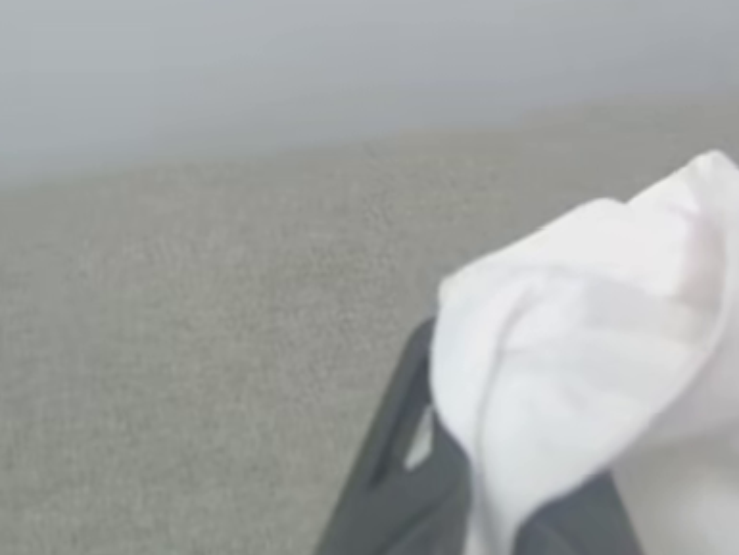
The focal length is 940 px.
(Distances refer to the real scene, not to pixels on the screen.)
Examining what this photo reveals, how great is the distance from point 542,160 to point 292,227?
0.122 metres

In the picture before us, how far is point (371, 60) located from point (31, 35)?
202 millimetres

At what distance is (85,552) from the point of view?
28.2cm

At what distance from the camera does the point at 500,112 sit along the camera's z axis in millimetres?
668

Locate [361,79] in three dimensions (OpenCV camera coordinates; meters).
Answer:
(-0.002, -0.132, 0.633)

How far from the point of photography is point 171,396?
0.326 metres

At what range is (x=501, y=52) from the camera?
2.097 ft

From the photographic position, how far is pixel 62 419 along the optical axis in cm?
32.1

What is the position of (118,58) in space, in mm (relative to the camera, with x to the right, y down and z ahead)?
(-148, -133, 596)

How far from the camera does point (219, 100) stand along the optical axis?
0.626 meters

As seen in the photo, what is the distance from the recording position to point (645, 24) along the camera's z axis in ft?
2.117

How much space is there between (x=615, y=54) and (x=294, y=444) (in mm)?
455

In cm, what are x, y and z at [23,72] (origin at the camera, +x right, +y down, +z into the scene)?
(-20.1, -12.2, 59.2)

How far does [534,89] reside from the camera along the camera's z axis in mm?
662

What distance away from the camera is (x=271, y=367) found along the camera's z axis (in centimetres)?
33.3
